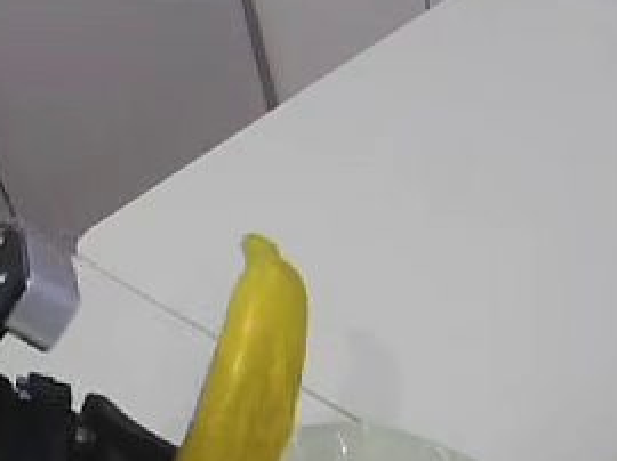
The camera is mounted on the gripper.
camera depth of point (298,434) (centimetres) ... 68
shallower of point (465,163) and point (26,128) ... point (465,163)
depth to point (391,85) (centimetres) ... 107
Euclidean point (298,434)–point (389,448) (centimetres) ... 6
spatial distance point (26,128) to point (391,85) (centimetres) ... 64
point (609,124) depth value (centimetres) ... 94
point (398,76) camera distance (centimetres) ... 108
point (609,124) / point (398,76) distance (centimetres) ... 22
